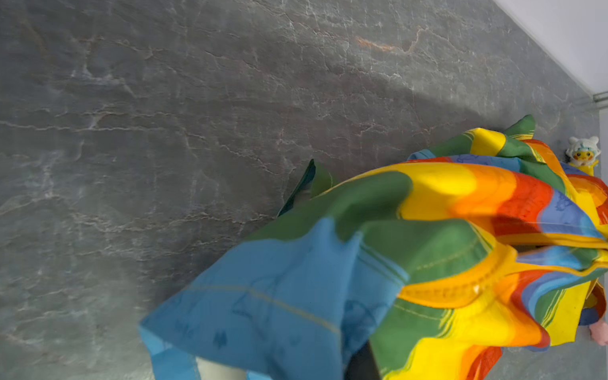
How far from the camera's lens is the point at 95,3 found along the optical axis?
18.7 cm

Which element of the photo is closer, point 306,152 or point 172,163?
point 172,163

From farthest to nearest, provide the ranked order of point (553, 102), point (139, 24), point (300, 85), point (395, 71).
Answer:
point (553, 102) > point (395, 71) > point (300, 85) > point (139, 24)

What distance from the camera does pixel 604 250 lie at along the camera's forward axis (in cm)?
24.2

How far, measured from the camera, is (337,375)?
0.065 m

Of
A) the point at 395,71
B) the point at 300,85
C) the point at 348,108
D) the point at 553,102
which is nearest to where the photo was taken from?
the point at 300,85

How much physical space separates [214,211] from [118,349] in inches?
3.77

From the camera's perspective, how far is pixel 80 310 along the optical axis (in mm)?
185

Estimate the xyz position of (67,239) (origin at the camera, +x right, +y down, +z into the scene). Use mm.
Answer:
(-142, 27, 182)

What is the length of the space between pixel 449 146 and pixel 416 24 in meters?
0.152

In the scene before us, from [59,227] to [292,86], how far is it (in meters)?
0.185

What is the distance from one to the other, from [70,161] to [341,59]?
0.750 ft

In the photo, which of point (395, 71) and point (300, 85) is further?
point (395, 71)

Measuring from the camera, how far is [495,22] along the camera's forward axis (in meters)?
0.389

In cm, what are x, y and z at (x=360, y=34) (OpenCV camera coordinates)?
(6.3, -15.8, 27.6)

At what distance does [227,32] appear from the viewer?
0.221 meters

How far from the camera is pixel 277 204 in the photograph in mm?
235

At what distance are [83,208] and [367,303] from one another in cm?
18.8

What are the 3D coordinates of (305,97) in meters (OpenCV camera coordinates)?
(0.003, -0.082, 0.248)

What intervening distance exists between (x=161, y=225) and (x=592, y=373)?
76.4 cm

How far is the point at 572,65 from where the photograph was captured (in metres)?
0.503

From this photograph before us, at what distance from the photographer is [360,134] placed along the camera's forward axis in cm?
27.3

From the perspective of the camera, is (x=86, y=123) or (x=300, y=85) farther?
(x=300, y=85)
